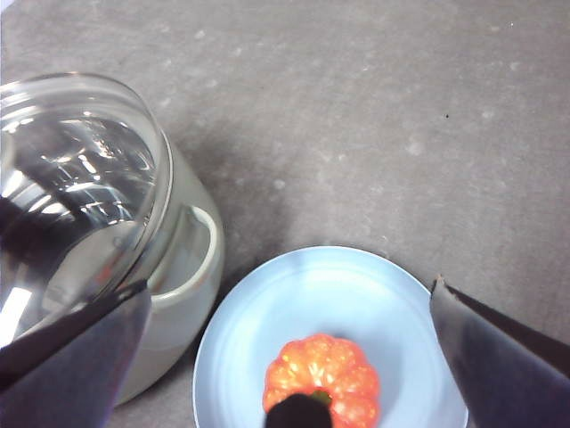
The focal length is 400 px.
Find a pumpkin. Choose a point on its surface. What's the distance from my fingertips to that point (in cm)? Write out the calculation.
Where the fingertips would meet: at (291, 290), depth ≈ 13.4 cm
Pumpkin: at (322, 370), depth ≈ 26.2 cm
Ahead = object depth - fingertip depth = 26.2 - 13.4 = 12.8 cm
Right of the fingertips ≈ 2.0 cm
Down from the fingertips ≈ 7.7 cm
Total distance = sqrt(ahead^2 + right^2 + down^2) = sqrt(12.8^2 + 2.0^2 + 7.7^2) = 15.1 cm
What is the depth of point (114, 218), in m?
0.40
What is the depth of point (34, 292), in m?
0.38
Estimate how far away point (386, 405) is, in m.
0.30
